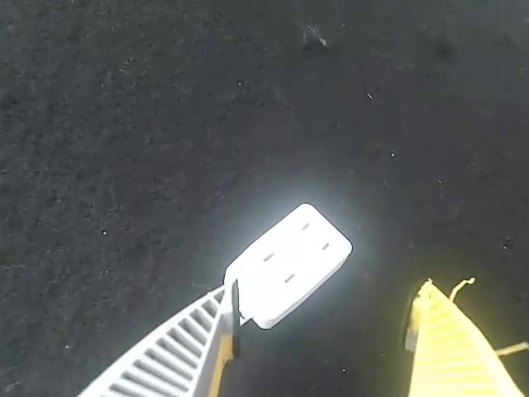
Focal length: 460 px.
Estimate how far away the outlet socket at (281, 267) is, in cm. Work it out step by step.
Actual size ~ 3.1 cm
Endpoints: (256, 239), (308, 296)
Size in the image = sqrt((308 - 256)**2 + (296 - 239)**2) = 77 px
Distance = focal length * actual size / size in the image = 460 * 3.1 / 77 = 18.5 cm
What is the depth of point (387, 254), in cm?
21.8
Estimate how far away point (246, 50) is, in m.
0.269
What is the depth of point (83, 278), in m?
0.188
